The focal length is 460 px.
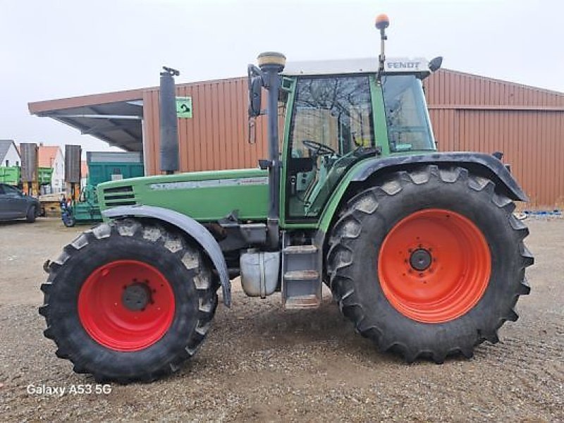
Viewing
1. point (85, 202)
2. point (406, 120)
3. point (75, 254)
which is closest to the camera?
point (75, 254)

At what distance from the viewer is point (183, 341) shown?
332 centimetres

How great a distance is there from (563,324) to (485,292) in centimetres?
147

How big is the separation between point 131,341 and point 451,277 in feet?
8.45

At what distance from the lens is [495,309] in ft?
11.6

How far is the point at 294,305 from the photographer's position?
11.9 feet

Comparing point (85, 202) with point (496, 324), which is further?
point (85, 202)

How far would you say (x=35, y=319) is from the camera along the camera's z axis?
16.4 ft

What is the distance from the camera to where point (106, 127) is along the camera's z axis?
18.4m

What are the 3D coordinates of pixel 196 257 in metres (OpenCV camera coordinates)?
(-0.63, 0.34, 3.41)

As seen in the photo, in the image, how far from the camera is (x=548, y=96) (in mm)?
15195

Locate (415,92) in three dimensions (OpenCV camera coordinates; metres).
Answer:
(1.16, -1.03, 3.99)

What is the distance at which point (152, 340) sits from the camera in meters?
3.40

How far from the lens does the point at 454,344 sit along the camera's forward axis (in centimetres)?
348

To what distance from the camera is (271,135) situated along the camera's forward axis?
3.71 metres

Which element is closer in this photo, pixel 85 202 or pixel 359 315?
pixel 359 315

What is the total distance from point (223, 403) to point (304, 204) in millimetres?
1818

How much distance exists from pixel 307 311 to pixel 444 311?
5.52 feet

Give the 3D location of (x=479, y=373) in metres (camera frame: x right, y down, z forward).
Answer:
(1.41, 1.16, 3.29)

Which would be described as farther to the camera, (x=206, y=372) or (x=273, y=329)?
(x=273, y=329)

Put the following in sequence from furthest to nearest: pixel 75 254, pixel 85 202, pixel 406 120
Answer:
pixel 85 202, pixel 406 120, pixel 75 254

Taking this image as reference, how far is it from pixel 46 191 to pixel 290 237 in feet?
115

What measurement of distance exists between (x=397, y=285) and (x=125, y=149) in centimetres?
2624
